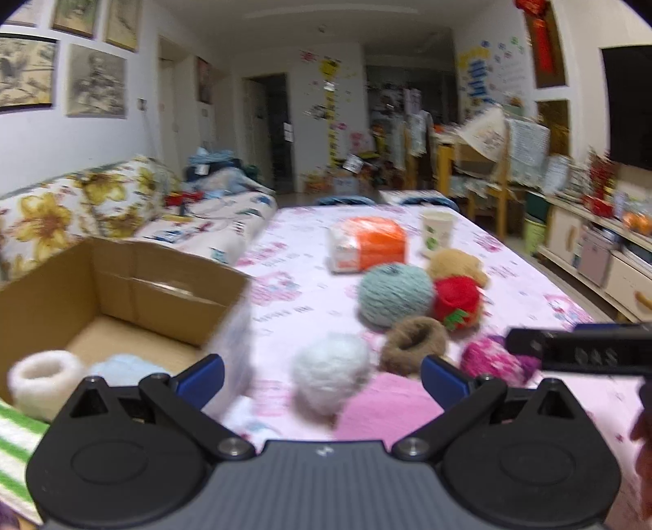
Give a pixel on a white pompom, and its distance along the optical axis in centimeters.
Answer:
[329, 377], 21.8 centimeters

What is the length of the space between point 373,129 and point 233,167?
2.82m

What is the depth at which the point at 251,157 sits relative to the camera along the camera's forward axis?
4081 mm

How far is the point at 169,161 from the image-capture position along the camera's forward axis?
7.972 ft

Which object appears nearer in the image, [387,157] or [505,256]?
[505,256]

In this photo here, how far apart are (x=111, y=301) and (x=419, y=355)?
12.64 inches

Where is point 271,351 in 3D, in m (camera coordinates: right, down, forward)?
(-0.056, 0.070, 0.318)

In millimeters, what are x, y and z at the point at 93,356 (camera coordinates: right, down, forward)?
(-235, 72, 240)

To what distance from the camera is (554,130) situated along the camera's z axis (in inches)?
57.49

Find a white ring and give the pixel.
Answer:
[45,381]

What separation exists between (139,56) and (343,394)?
7.876 feet

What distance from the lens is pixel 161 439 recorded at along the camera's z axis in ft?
0.18

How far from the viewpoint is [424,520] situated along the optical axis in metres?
0.04

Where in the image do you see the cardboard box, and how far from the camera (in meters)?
(122, 285), 0.271 meters

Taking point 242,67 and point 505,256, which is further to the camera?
point 242,67

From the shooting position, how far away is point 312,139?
3841mm

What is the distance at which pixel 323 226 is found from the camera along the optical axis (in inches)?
29.55

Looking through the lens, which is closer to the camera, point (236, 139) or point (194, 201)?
point (194, 201)

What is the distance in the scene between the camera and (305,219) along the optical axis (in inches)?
33.33

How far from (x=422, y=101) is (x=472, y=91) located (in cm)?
209.9
